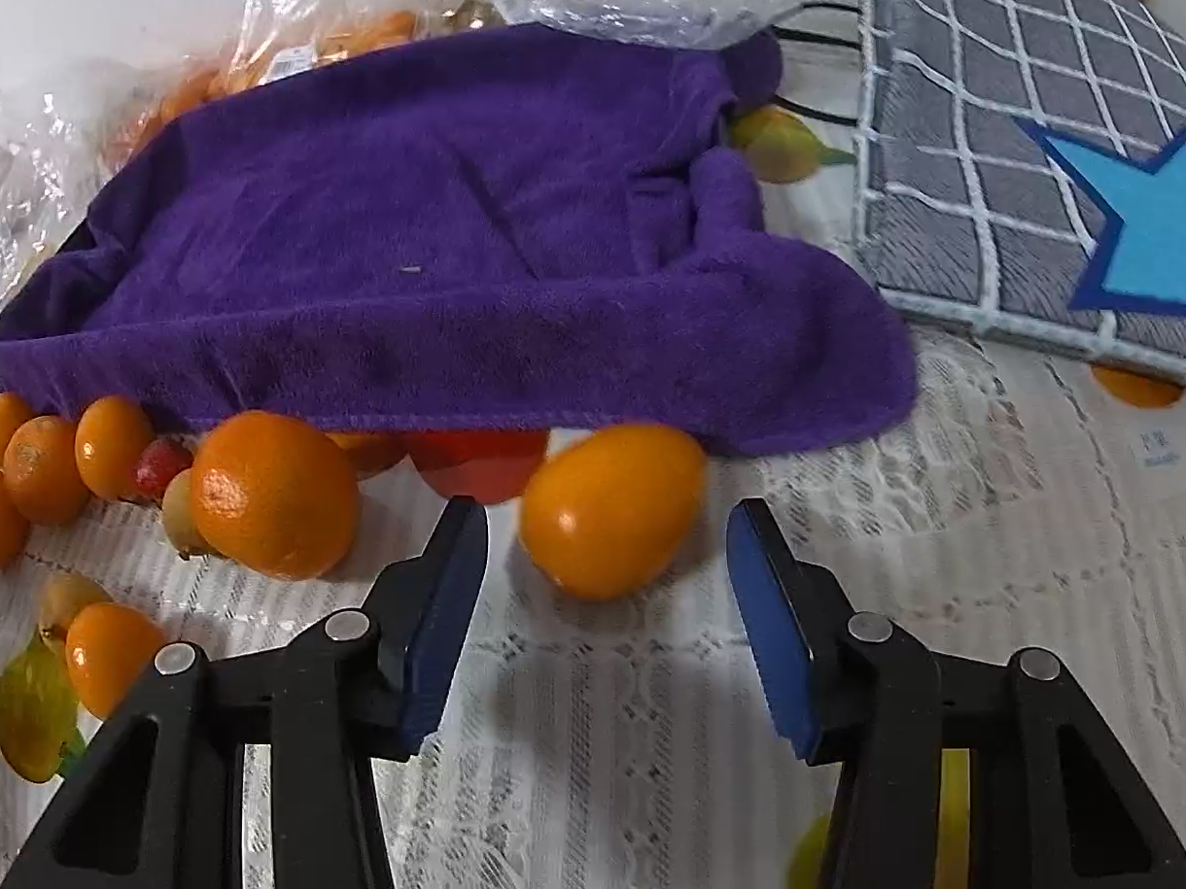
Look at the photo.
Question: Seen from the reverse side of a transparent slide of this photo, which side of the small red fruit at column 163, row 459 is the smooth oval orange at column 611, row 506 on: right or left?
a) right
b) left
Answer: b

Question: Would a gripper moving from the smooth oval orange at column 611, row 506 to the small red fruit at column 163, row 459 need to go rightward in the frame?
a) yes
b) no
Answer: b

